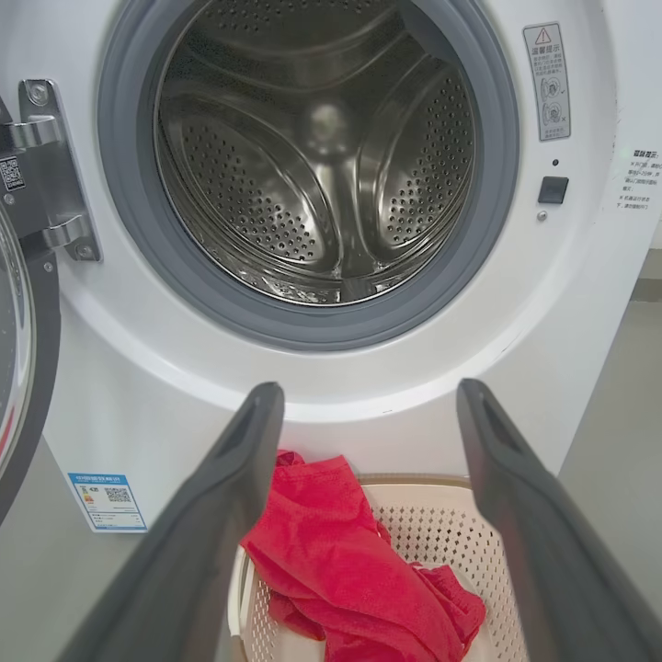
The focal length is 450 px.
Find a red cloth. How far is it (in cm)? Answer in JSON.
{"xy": [391, 610], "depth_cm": 40.5}
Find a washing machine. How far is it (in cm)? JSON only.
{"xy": [150, 205], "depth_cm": 36.8}
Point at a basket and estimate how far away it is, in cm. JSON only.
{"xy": [428, 513], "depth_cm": 51.9}
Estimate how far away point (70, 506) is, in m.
0.613
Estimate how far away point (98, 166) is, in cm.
35.1
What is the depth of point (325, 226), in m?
0.432
